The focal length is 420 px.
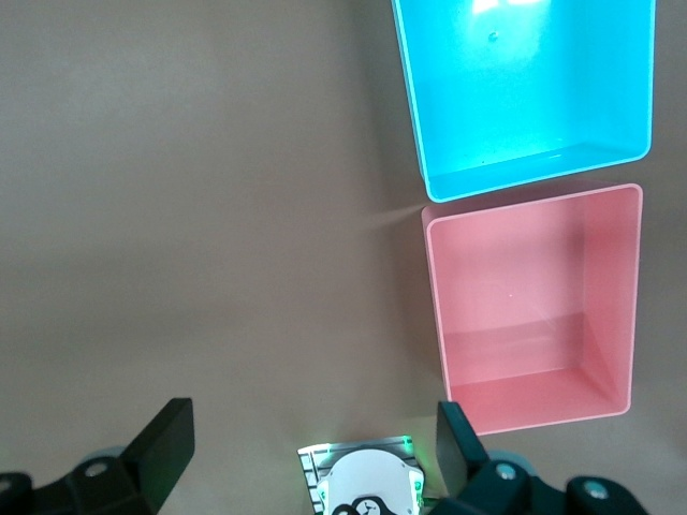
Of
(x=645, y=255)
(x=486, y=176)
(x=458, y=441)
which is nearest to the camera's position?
(x=458, y=441)

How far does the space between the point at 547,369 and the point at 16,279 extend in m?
0.823

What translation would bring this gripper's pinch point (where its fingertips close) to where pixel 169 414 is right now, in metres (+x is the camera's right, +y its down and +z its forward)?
(-0.047, -0.009, -0.029)

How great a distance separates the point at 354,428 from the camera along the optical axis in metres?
0.703

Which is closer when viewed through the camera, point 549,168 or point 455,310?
point 549,168

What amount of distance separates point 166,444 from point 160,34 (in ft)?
1.708

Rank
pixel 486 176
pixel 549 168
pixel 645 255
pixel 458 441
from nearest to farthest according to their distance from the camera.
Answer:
1. pixel 458 441
2. pixel 549 168
3. pixel 486 176
4. pixel 645 255

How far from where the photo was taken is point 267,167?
1.806 feet

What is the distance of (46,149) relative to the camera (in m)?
0.542

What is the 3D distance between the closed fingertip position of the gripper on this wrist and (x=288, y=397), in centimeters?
55.0

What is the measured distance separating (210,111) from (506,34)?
374 millimetres

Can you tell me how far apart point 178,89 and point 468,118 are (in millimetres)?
367

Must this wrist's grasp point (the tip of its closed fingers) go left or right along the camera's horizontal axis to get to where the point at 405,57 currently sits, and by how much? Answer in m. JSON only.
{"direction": "right", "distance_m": 0.071}

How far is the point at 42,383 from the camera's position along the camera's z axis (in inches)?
26.41

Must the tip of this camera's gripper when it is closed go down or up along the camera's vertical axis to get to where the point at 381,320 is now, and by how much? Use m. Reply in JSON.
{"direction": "down", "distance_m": 0.033}

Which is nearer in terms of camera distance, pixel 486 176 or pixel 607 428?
pixel 486 176

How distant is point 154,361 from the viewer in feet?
2.152

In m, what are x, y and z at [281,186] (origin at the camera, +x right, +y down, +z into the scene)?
(-0.086, -0.098, 0.559)

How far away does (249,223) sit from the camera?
577 mm

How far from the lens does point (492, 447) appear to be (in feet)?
2.345

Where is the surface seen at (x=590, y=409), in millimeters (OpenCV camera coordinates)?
(344, 211, 578)

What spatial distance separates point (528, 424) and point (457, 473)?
20.97 inches

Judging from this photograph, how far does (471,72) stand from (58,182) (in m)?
0.561

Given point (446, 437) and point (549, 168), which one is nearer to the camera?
point (446, 437)

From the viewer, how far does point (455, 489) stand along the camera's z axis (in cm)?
12.4

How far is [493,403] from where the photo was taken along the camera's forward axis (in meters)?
0.623

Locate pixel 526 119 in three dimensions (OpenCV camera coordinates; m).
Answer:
(0.230, -0.178, 0.527)
